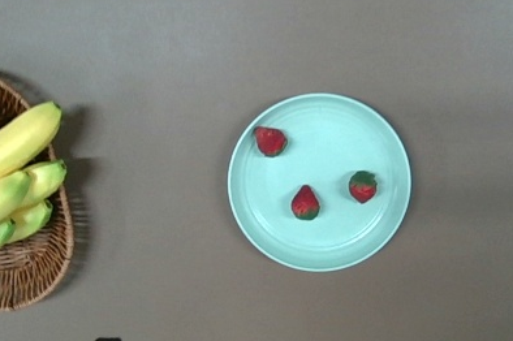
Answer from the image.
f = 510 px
Is the pale mint-green plate at column 339, row 137 too big across to fit between gripper fingers set to 42 centimeters? Write 1 for yes and 0 for no. -> 0
Would a person carrying the brown wicker basket at column 22, row 272 over to the red strawberry at column 304, row 204 have to move it toward the right or the left side of the photo? -> right
Could you work out how the red strawberry at column 304, row 204 must move to reach the pale mint-green plate at column 339, row 137, in terms of the camera's left/right, up/down and forward/back? Measure in centimetres. Round it. -> 4 centimeters to the right, 7 centimeters up, 1 centimeter forward
